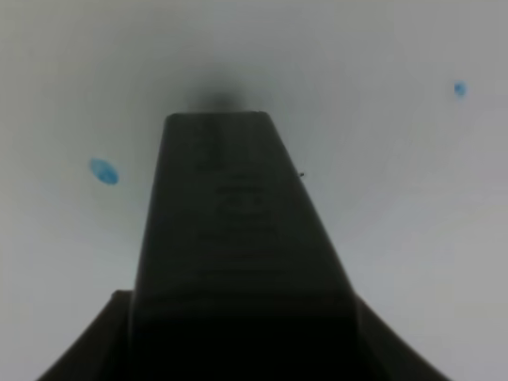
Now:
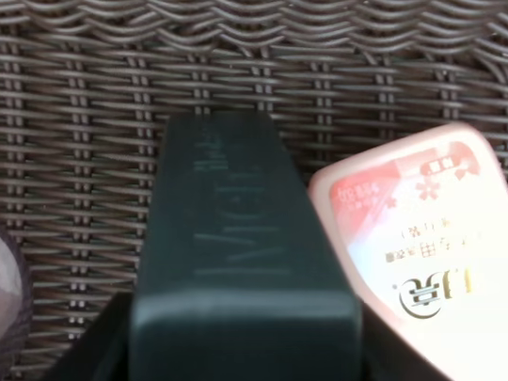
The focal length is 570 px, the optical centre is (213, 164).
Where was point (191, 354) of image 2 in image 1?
moved
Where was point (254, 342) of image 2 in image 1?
moved
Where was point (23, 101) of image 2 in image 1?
out of view
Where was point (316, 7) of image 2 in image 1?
out of view
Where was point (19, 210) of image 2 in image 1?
out of view
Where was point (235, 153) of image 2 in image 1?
moved
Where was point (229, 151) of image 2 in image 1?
moved
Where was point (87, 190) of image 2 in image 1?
out of view
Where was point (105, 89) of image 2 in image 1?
out of view
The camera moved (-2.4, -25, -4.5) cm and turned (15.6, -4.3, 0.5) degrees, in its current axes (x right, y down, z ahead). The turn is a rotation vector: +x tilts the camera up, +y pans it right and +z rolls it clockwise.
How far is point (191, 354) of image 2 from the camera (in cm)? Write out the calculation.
In image 1: it moved, so can't triangulate
Estimated depth ≈ 7.8 cm
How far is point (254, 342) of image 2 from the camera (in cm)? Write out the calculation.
In image 1: it moved, so can't triangulate
Estimated depth ≈ 7.8 cm
